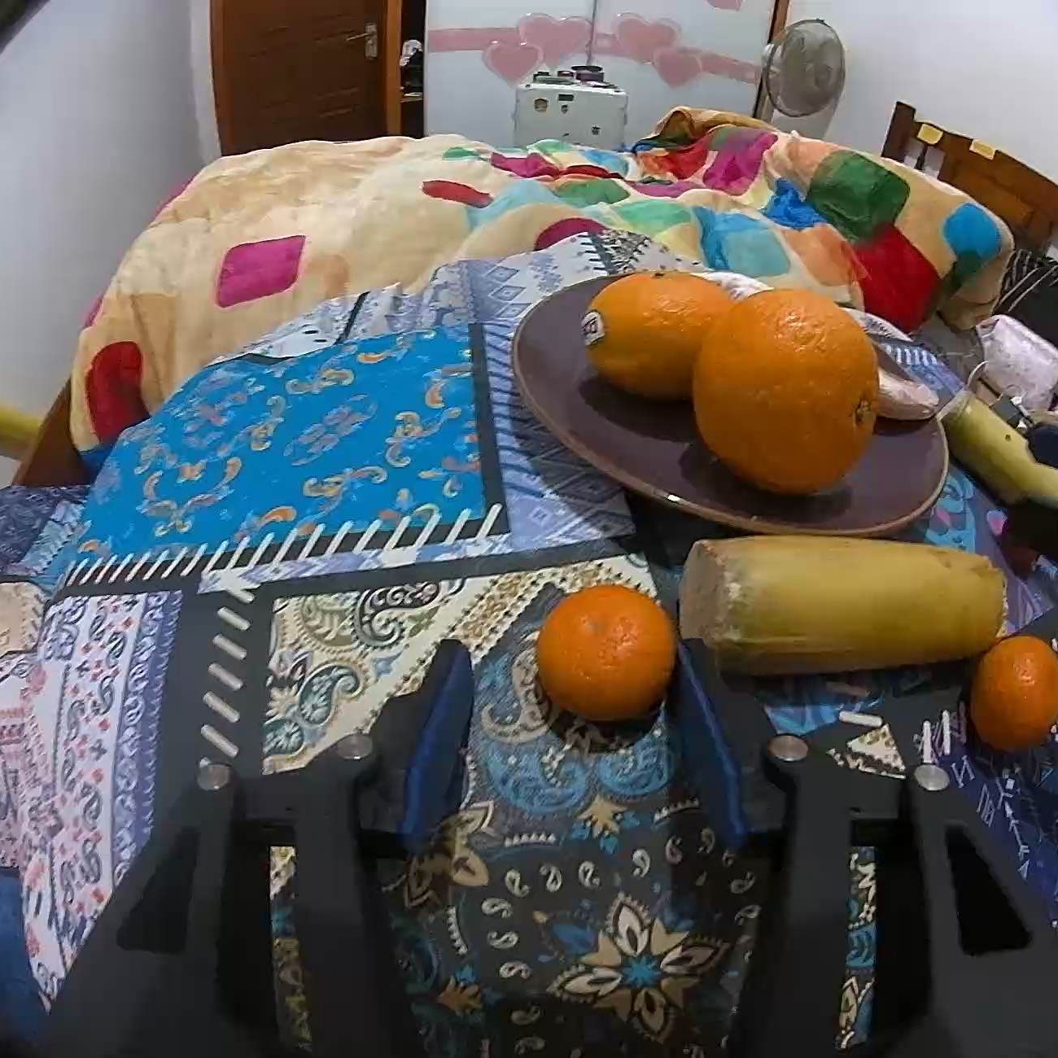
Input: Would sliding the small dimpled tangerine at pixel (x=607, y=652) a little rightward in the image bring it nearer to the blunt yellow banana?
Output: yes
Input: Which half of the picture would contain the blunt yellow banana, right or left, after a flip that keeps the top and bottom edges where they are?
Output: left
